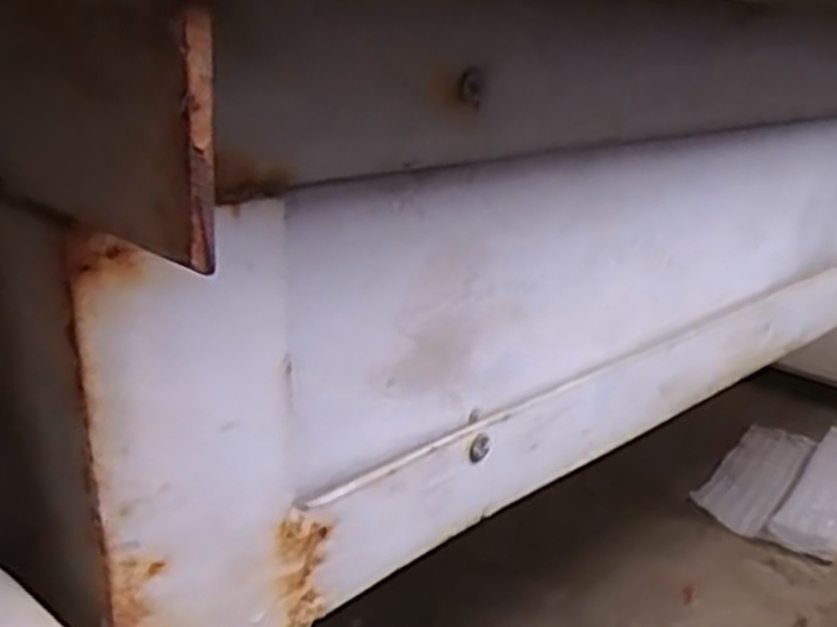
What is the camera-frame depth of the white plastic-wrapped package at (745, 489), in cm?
147.9
